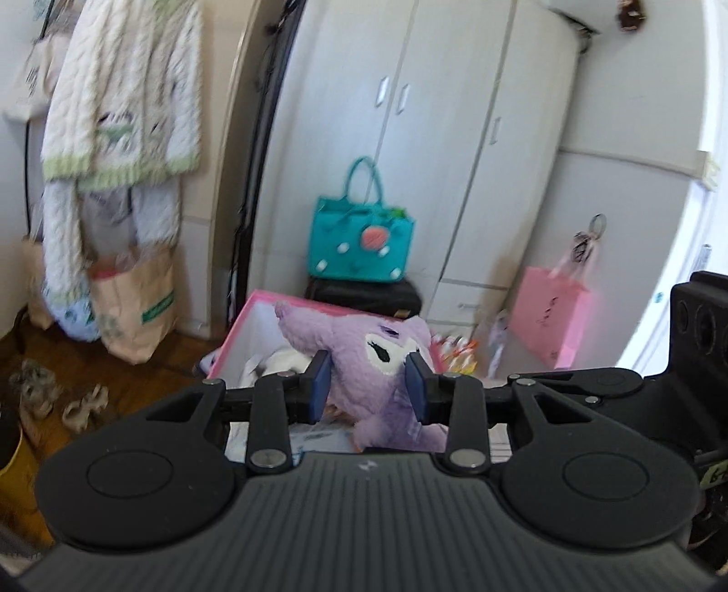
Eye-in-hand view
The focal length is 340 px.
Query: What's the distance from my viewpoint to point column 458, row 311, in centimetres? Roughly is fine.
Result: Roughly 137 centimetres from the viewpoint.
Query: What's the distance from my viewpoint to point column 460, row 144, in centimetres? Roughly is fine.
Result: Roughly 107 centimetres from the viewpoint.
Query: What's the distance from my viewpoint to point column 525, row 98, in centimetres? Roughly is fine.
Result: Roughly 102 centimetres from the viewpoint.
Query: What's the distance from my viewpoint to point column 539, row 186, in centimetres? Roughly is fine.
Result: Roughly 118 centimetres from the viewpoint.
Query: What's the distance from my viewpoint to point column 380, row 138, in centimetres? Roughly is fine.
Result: Roughly 102 centimetres from the viewpoint.
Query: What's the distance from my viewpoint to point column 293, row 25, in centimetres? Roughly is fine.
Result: Roughly 82 centimetres from the viewpoint.
